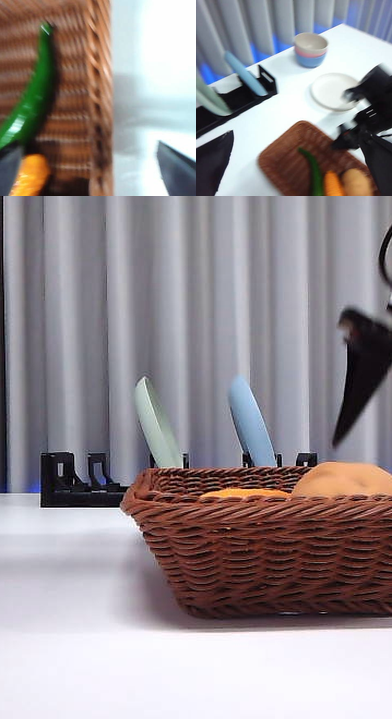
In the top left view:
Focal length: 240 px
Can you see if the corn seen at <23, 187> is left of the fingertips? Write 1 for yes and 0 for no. 1
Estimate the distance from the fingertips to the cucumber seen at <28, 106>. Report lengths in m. I estimate 0.080 m.
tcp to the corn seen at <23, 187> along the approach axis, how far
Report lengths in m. 0.025 m.
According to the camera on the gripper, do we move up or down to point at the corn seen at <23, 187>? Camera frame says down.
